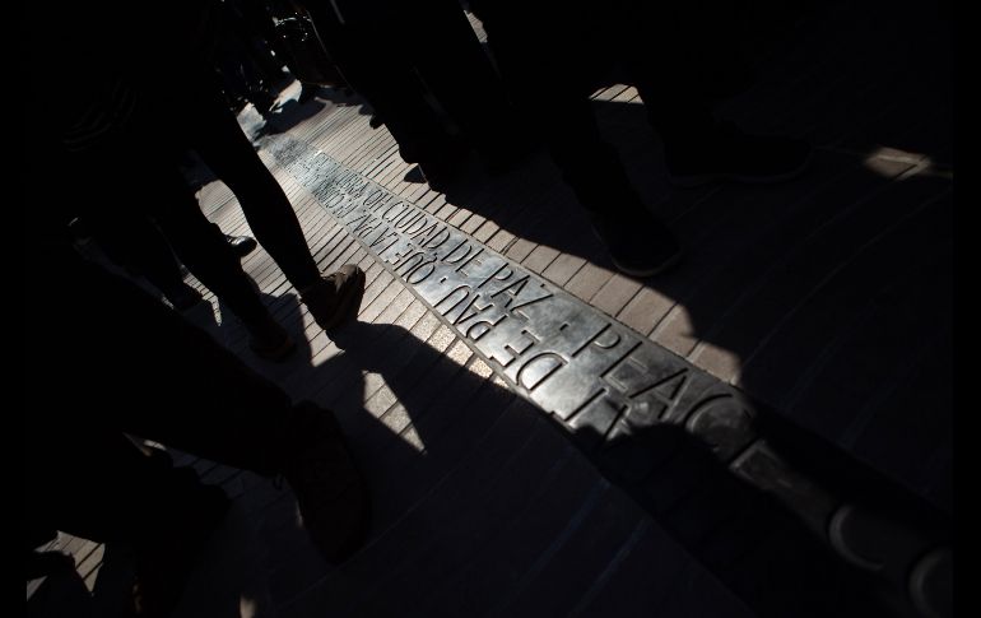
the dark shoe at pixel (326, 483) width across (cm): 10.6
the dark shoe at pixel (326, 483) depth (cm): 93.6
